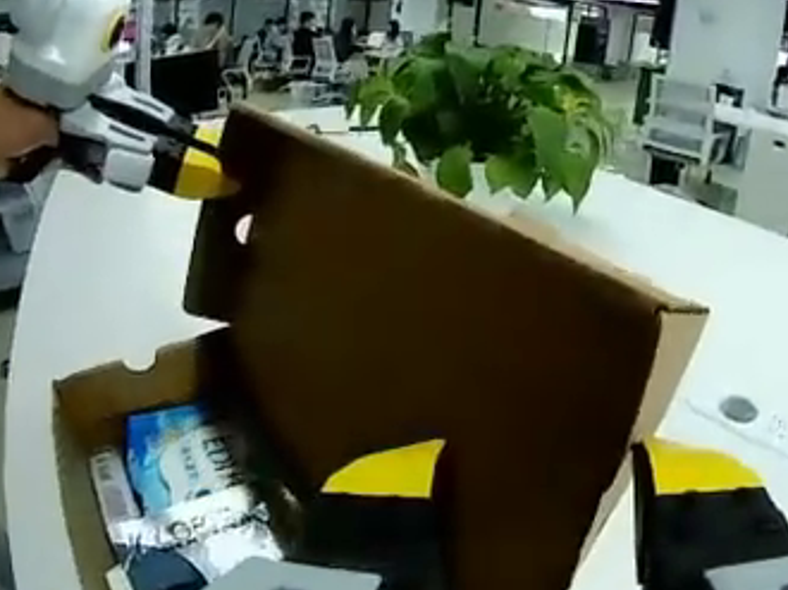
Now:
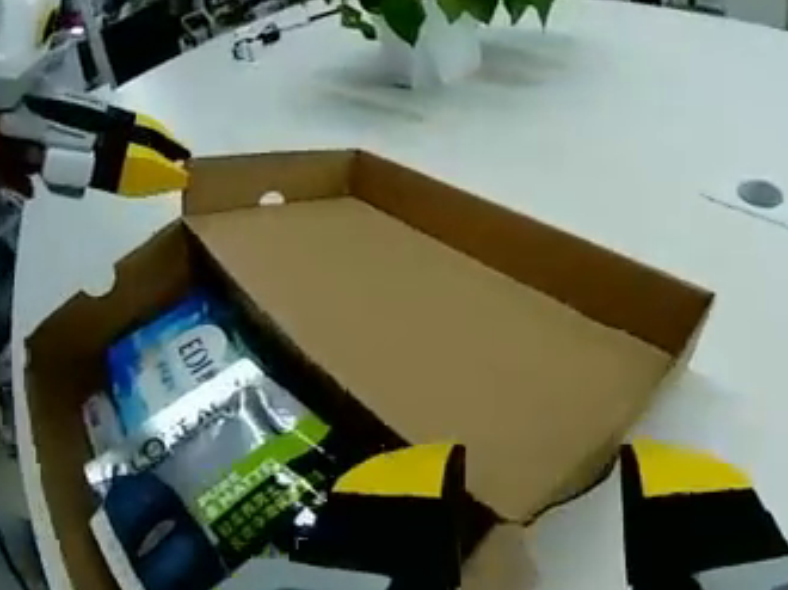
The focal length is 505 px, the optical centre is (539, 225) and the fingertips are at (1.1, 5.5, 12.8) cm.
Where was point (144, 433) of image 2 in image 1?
[173, 515]
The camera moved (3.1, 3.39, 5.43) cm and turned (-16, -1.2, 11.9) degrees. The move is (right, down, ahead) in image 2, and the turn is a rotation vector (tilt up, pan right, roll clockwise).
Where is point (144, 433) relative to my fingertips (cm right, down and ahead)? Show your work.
Same point in image 1: (173, 515)
Lens distortion: too large to triangulate
Estimated depth ≈ 17.8 cm
Right of the camera ≈ -19.8 cm
Down from the camera ≈ 10.4 cm
From the fingertips = (right, down, depth) - fingertips = (-19.8, 10.4, 17.8) - (1.1, 5.5, 12.8) = (-20.9, 4.9, 5.0) cm
Between the fingers? no
